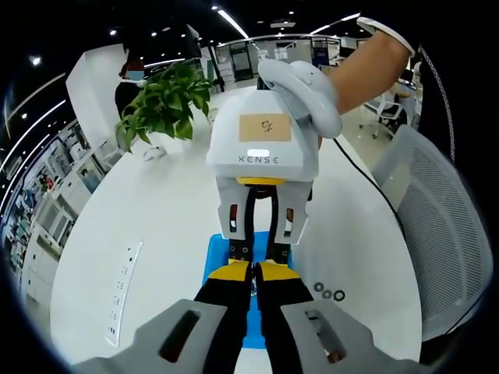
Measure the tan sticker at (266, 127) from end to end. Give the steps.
Physical span ~ 2.6 cm
Edges: (239, 128), (290, 127)
Apparent span = sqrt((290 - 239)**2 + (128 - 127)**2) = 51 px
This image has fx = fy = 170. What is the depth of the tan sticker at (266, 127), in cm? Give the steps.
Distance = focal length * physical span / apparent span = 170 * 2.6 / 51 = 8.7 cm
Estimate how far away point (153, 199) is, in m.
0.42
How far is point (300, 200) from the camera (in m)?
0.14
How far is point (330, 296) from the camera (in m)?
0.19
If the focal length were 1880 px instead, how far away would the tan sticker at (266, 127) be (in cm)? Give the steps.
Distance = focal length * physical span / apparent span = 1880 * 2.6 / 51 = 95.8 cm
